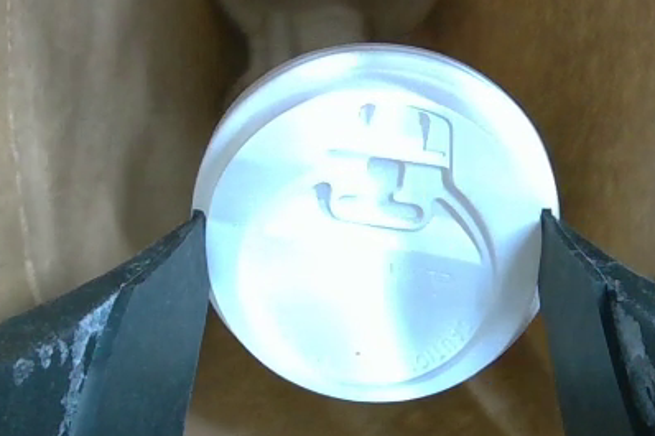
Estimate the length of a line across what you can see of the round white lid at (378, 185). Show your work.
Actual span ≈ 8.3 cm
Opposite edges: (337, 395), (406, 48)
Span in the image = √((406 − 337)² + (395 − 48)²) = 354 px
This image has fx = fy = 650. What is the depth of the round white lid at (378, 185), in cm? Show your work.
Distance from the camera = focal length × actual span / span in the image = 650 × 8.3 / 354 = 15.2 cm
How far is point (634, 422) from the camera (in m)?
0.08
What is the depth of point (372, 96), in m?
0.14
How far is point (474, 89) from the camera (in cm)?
14.0
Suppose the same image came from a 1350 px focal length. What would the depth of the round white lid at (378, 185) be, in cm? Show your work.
Distance from the camera = focal length × actual span / span in the image = 1350 × 8.3 / 354 = 31.7 cm
